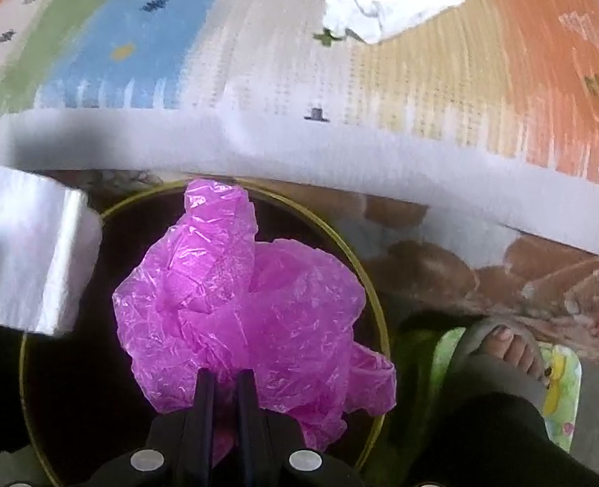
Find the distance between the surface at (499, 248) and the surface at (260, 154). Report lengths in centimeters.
16 cm.
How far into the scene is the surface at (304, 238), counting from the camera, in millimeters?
260 mm.
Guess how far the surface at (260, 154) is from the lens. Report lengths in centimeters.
24 cm.
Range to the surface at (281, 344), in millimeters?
123 mm.
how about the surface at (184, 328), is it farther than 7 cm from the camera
Yes.
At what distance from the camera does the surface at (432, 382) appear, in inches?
18 in.
